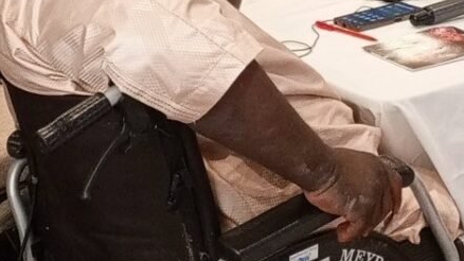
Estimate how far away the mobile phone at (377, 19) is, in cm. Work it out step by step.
Edge pixels: (339, 27), (417, 6)
Actual span parallel to the image plane ≈ 13.6 cm
Span in the image = √((417 − 339)² + (27 − 6)²) = 81 px
Focal length ≈ 1370 px
Depth = focal length × actual span / span in the image = 1370 × 13.6 / 81 = 230.0 cm
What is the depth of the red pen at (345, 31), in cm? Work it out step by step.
Edge pixels: (314, 23), (375, 38)
Actual span parallel to the image plane ≈ 10.6 cm
Span in the image = √((375 − 314)² + (38 − 23)²) = 63 px
Depth = focal length × actual span / span in the image = 1370 × 10.6 / 63 = 230.5 cm
